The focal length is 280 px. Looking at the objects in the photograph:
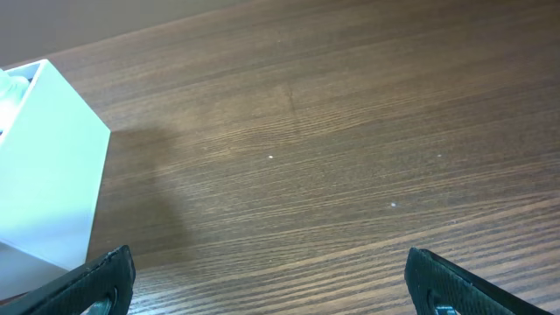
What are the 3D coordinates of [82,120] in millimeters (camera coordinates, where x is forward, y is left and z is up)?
(301, 209, 39)

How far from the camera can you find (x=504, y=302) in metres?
0.060

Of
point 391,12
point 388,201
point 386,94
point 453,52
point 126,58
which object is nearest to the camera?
point 388,201

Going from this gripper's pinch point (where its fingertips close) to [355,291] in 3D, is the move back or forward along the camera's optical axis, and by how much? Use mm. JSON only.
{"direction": "forward", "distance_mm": 100}

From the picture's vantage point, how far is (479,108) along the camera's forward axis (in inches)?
11.03

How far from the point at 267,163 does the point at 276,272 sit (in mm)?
105

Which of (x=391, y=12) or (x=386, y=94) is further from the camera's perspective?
(x=391, y=12)

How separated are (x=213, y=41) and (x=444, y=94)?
347mm

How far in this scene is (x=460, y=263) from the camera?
19.5 centimetres

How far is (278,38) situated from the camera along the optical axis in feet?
1.410

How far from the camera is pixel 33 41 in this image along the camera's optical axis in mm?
524

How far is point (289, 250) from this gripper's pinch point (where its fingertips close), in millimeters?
132

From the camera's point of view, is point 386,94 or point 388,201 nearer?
point 388,201

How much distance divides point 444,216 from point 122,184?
0.987 feet

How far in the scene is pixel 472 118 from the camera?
273 mm

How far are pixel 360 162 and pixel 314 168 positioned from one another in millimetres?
43

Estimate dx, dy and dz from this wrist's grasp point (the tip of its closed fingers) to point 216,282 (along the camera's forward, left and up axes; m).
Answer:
(0.120, 0.046, -0.060)

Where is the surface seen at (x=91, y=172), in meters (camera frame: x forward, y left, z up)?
(0.289, 0.191, -0.017)

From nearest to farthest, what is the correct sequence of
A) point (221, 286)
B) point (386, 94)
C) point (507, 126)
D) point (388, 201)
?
1. point (221, 286)
2. point (388, 201)
3. point (507, 126)
4. point (386, 94)

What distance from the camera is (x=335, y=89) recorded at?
1.092 feet

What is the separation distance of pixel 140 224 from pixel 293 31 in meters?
0.345

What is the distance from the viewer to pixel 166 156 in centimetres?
31.0

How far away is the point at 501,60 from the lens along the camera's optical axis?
1.045 ft

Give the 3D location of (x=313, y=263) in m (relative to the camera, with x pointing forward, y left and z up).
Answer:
(0.212, -0.027, -0.080)

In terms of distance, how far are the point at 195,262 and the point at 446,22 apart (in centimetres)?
43.2

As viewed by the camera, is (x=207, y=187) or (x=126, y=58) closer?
(x=207, y=187)

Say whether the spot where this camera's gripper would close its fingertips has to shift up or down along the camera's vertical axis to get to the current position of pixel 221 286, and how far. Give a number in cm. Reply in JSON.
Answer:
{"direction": "down", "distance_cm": 6.3}
